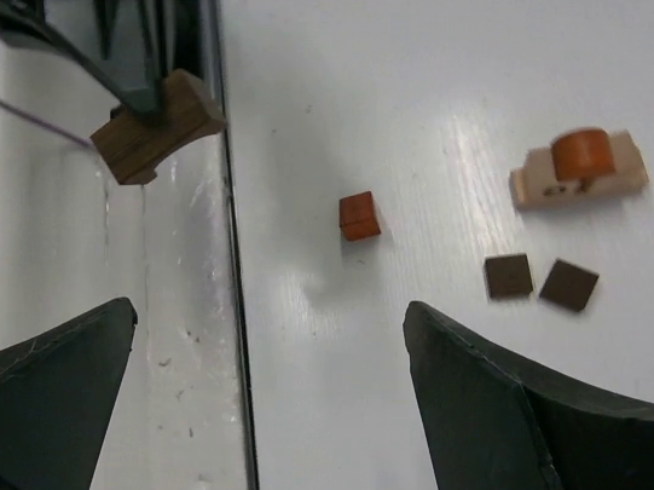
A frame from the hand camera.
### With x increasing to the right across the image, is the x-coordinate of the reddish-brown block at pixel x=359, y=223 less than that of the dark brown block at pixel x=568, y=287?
Yes.

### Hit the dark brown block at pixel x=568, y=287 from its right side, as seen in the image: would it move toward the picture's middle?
Yes.

